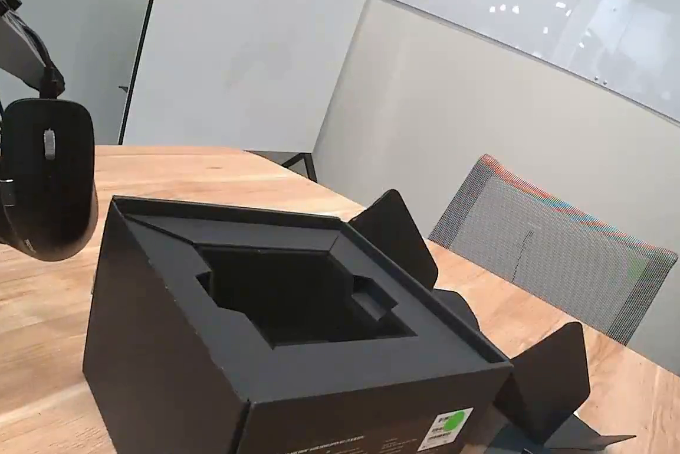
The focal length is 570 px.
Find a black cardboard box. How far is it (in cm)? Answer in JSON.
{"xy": [259, 343], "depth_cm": 31.8}
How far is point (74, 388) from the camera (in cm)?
43.5
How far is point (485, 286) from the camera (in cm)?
101.0
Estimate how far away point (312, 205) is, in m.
1.055
